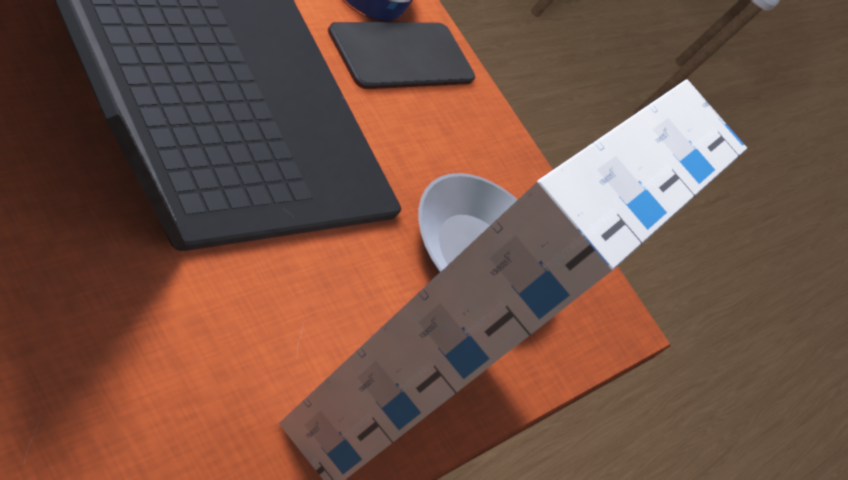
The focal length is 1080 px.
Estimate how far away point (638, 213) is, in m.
0.556
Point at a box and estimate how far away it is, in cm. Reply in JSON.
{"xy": [515, 278], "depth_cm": 55.5}
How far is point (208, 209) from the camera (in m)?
0.766
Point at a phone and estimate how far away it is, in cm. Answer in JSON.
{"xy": [400, 54], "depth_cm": 99.5}
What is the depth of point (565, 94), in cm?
269.0
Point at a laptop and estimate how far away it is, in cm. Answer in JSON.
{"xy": [228, 118], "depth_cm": 82.5}
